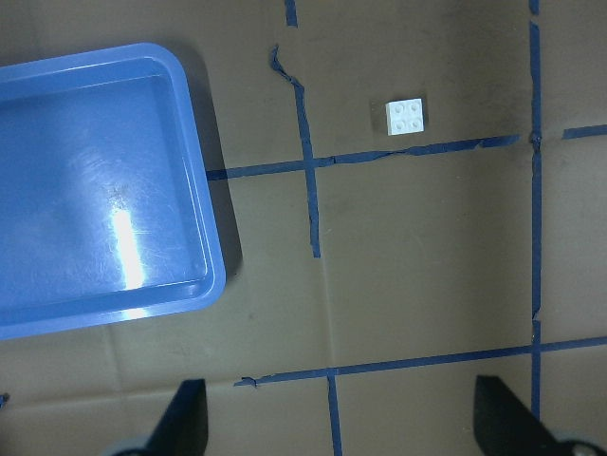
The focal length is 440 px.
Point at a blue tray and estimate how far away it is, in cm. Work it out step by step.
Position in the image: (108, 230)
Edge pixels: (73, 55), (115, 321)
Apparent span = √((115 − 73)² + (321 − 55)²) = 269 px
True span ≈ 26.4 cm
Distance = focal length × true span ÷ apparent span = 440 × 26.4 ÷ 269 = 43.2 cm
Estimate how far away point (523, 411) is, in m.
0.120
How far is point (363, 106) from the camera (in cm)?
44.6
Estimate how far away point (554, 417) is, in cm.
52.5
